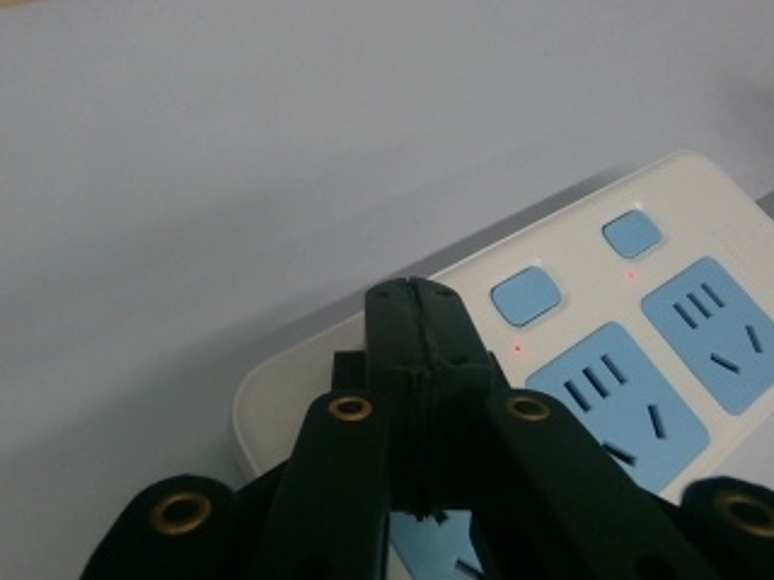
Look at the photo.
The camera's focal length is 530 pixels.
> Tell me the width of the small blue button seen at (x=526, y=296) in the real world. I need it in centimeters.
1.1
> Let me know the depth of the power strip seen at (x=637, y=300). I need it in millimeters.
132
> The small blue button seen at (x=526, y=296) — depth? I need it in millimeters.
126
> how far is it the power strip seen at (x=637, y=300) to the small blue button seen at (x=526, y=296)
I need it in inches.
1.2
